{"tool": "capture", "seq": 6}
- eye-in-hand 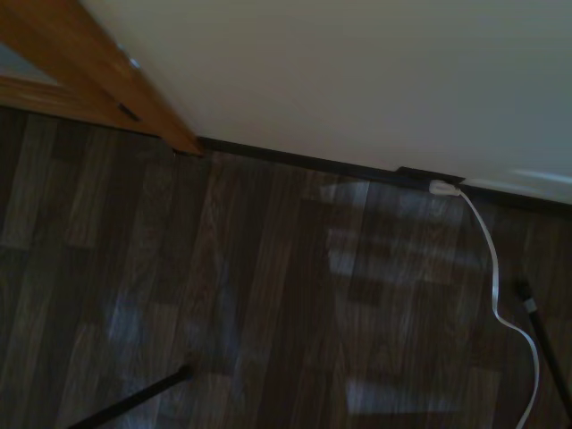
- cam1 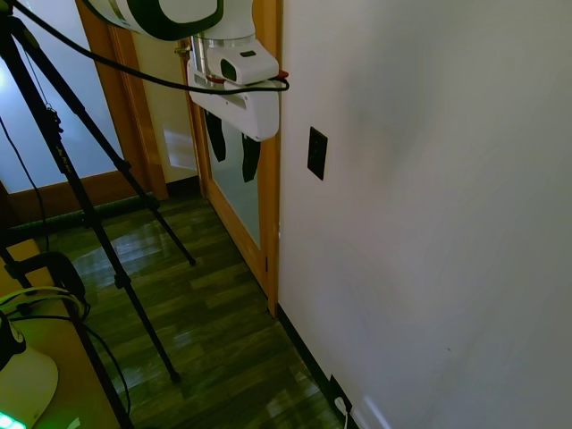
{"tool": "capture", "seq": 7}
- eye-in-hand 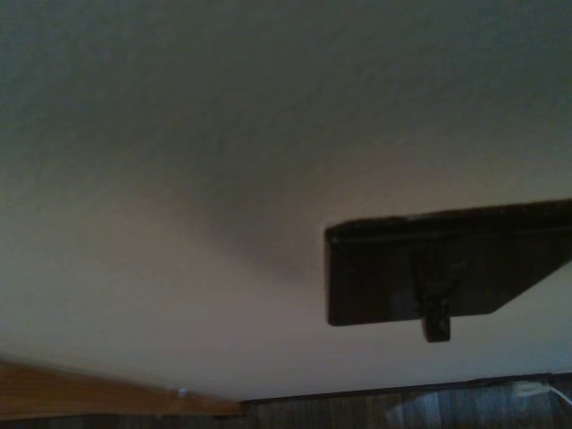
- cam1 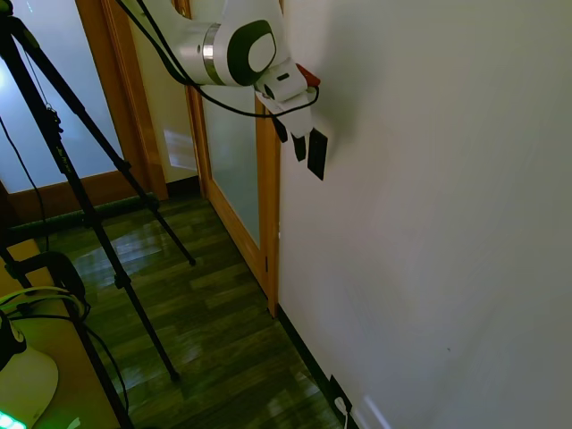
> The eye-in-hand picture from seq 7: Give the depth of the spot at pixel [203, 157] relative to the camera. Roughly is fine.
0.1 meters.
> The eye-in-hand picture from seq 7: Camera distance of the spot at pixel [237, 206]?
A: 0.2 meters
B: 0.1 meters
B
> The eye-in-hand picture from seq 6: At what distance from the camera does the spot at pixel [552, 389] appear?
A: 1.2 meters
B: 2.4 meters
A
